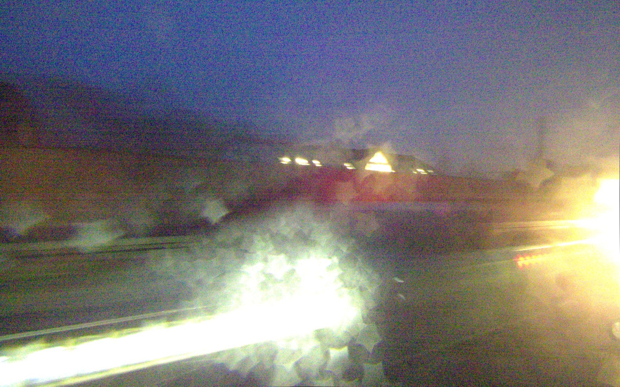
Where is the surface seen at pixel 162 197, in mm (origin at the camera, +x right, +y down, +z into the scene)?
(-2829, 25, 6006)

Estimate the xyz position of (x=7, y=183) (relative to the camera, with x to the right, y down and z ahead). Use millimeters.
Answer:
(-4699, -190, 4909)

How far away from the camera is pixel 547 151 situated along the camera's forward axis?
40.0ft

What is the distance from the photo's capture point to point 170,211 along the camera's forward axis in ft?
19.9

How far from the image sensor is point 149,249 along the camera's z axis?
16.2 ft

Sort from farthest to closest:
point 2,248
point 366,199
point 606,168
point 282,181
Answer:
1. point 606,168
2. point 366,199
3. point 282,181
4. point 2,248

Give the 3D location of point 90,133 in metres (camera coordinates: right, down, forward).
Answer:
(-3.72, -1.00, 5.34)

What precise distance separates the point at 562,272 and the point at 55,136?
7.46m

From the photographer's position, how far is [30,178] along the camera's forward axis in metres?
5.04

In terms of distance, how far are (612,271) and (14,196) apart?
31.3 ft

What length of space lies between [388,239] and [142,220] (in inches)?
183

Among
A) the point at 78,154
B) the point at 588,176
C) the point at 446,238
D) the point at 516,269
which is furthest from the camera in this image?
the point at 588,176

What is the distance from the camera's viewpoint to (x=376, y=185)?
869 centimetres

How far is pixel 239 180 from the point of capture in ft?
22.2

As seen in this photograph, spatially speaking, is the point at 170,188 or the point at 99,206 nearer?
the point at 99,206

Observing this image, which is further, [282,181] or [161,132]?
[282,181]

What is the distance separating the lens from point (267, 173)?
7.03 m

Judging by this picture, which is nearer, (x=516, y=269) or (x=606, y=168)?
(x=516, y=269)

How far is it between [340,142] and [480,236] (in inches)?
1629

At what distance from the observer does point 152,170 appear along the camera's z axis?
19.4ft

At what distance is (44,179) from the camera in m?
5.13

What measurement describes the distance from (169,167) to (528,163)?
512 inches

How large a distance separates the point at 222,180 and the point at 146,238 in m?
2.01
